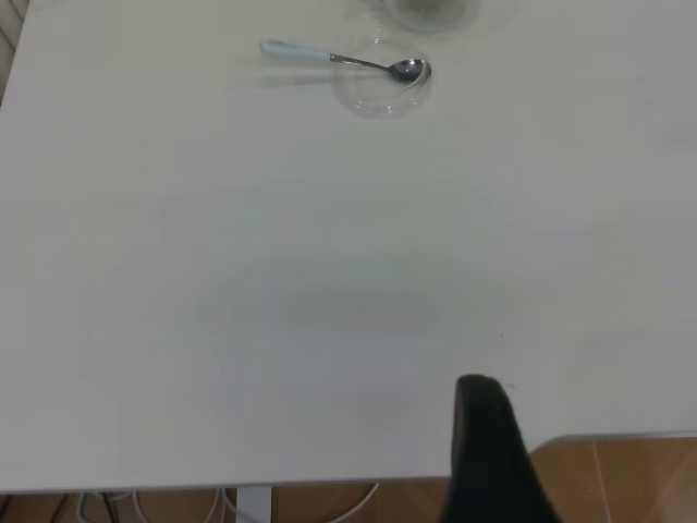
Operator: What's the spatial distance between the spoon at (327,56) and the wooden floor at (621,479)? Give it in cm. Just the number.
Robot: 98.5
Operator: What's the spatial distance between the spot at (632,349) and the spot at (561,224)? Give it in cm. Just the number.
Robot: 10.8
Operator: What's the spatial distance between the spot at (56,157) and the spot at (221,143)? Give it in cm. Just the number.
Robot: 13.7
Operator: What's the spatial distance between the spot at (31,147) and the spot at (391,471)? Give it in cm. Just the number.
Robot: 39.7
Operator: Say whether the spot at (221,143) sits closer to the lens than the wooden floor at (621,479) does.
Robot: Yes
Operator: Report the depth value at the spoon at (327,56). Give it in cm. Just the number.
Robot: 59.7
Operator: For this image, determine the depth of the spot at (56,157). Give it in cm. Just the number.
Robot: 55.9
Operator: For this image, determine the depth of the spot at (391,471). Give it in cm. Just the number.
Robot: 44.2
